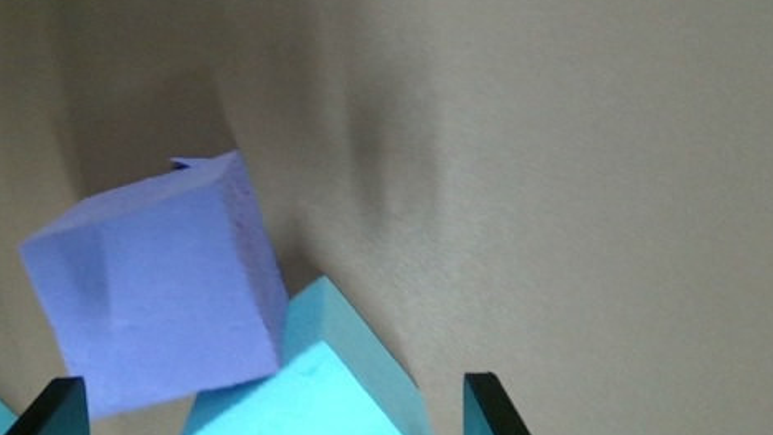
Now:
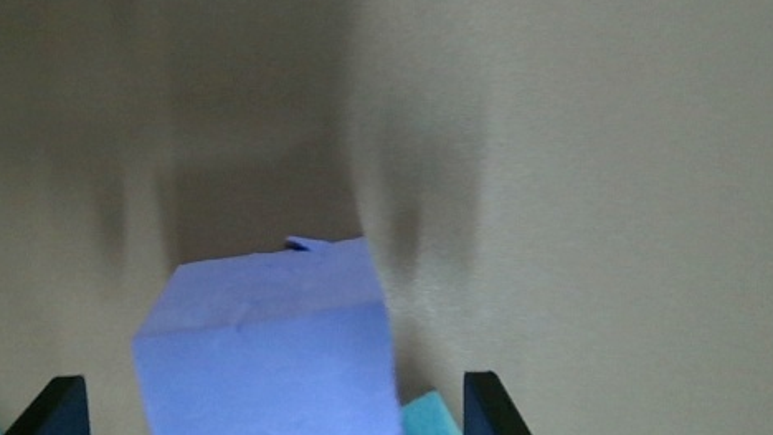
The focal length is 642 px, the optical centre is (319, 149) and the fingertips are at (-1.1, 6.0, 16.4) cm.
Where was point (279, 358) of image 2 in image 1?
[140, 242]
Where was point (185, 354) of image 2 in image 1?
[63, 250]
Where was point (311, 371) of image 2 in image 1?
[167, 249]
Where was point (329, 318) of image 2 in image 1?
[174, 203]
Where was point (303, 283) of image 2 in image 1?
[168, 187]
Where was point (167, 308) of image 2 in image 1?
[56, 222]
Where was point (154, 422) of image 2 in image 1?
[50, 310]
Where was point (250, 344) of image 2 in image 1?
[114, 235]
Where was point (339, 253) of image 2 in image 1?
[210, 163]
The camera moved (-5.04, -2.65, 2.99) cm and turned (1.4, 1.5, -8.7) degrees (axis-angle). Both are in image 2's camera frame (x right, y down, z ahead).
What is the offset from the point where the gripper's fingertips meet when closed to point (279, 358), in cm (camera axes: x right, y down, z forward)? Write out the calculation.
Same point in image 1: (140, 242)
Lens distortion: small
With the camera's turn undone = (140, 242) rotated by (-1.4, -1.5, 8.7) degrees = (108, 229)
Parallax in x = 108 - 279 = -171 px
Pixels from centre = 108 - 319 = -211 px
Depth = (focal length * move right - pixels from centre * move ahead) / parallax = (642 * (-5.04) - (-211) * 2.99) / (-171) = (-3235.68 - (-630.89)) / (-171) = -2604.79 / (-171) = 15.2 cm
Right of the camera = (x - centre x) * depth / focal length = (279 - 319) * 15.2 / 642 = -0.9 cm
Down from the camera = (y - centre y) * depth / focal length = (358 - 149) * 15.2 / 642 = 4.9 cm
From the fingertips = (right, down, depth) - fingertips = (-0.9, 4.9, 15.2) - (-1.1, 6.0, 16.4) = (0.2, -1.1, -1.2) cm
Between the fingers? maybe
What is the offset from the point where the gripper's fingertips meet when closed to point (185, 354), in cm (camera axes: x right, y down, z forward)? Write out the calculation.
Same point in image 1: (63, 250)
Lens distortion: small
With the camera's turn undone = (63, 250) rotated by (-1.4, -1.5, 8.7) degrees = (29, 225)
Parallax in x = 29 - 185 = -156 px
Pixels from centre = 29 - 319 = -290 px
Depth = (focal length * move right - pixels from centre * move ahead) / parallax = (642 * (-5.04) - (-290) * 2.99) / (-156) = (-3235.68 - (-867.1)) / (-156) = -2368.58 / (-156) = 15.2 cm
Right of the camera = (x - centre x) * depth / focal length = (185 - 319) * 15.2 / 642 = -3.2 cm
Down from the camera = (y - centre y) * depth / focal length = (354 - 149) * 15.2 / 642 = 4.9 cm
From the fingertips = (right, down, depth) - fingertips = (-3.2, 4.9, 15.2) - (-1.1, 6.0, 16.4) = (-2.1, -1.1, -1.2) cm
Between the fingers? maybe
